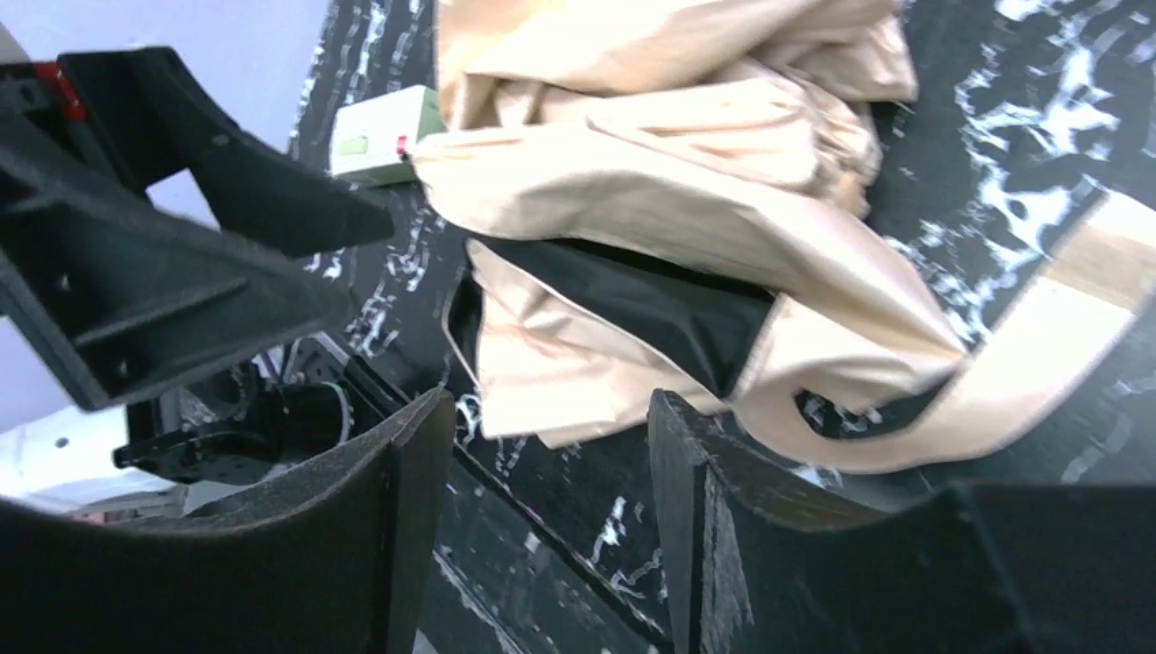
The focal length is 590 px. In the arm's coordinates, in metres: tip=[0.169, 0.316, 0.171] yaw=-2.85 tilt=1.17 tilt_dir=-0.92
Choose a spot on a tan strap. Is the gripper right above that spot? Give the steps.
Tan strap: at (1069, 316)
Spot straight below the gripper: (779, 412)
Offset right in the picture ≈ 0.107 m
Offset up in the picture ≈ 0.030 m
Picture right, in the arm's axes = (cos(yaw), sin(yaw)) = (cos(-2.85), sin(-2.85)) = (-0.958, -0.287)
Picture up, in the arm's axes = (-sin(yaw), cos(yaw)) = (0.287, -0.958)
Move = offset right × picture right + offset up × picture up = 0.107 × (-0.958, -0.287) + 0.030 × (0.287, -0.958) = (-0.094, -0.059) m
Target = tip + move = (0.169, 0.316) + (-0.094, -0.059) = (0.075, 0.257) m
Length of the move = √((-0.094)² + (-0.059)²) = 0.111 m
Lined up (within 0.02 m)? 0.111 ≥ 0.02, so no
